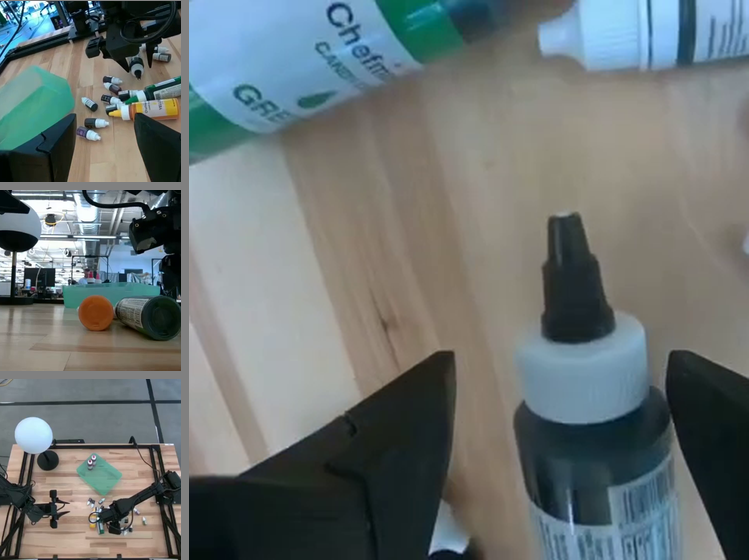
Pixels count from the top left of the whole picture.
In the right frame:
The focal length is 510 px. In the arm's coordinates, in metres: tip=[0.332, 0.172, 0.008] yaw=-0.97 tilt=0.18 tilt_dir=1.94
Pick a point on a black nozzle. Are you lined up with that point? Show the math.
Black nozzle: at (575, 296)
Spot straight below the gripper: (562, 368)
Error right in the image ≈ 0.003 m
Error up in the image ≈ 0.019 m
Image right, in the arm's axes = (cos(yaw), sin(yaw)) = (cos(-0.97), sin(-0.97)) = (0.565, -0.825)
Image up, in the arm's axes = (-sin(yaw), cos(yaw)) = (0.825, 0.565)
Move = error right · image right + error up · image up = 0.003 · (0.565, -0.825) + 0.019 · (0.825, 0.565) = (0.017, 0.008) m
Target = tip + move = (0.332, 0.172) + (0.017, 0.008) = (0.349, 0.180) m
Length of the move = √(0.017² + 0.008²) = 0.019 m
Lined up (within 0.02 m)? 0.019 < 0.02, so yes
